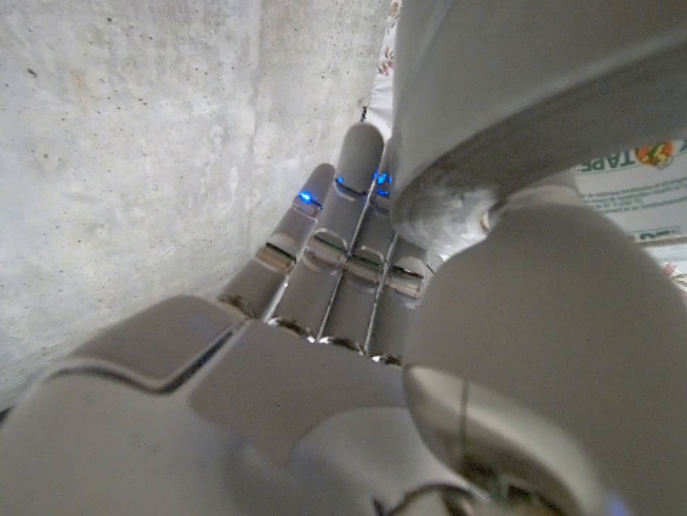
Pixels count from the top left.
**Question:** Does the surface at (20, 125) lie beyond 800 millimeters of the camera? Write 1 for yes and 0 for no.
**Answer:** 0

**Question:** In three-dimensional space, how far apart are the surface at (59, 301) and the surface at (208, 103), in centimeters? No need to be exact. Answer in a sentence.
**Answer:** The real-world distance between the surface at (59, 301) and the surface at (208, 103) is approximately 56 centimeters.

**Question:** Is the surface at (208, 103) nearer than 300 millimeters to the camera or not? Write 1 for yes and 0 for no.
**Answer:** 0

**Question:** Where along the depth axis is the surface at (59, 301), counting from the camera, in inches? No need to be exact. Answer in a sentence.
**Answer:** Relative to the camera, the surface at (59, 301) sits at a depth of 31 inches.

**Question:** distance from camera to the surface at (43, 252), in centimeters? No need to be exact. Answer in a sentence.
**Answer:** The depth of the surface at (43, 252) is 68 centimeters.

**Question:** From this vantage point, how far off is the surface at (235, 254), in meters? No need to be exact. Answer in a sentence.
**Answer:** The distance between the lens and the surface at (235, 254) is 1.06 meters.

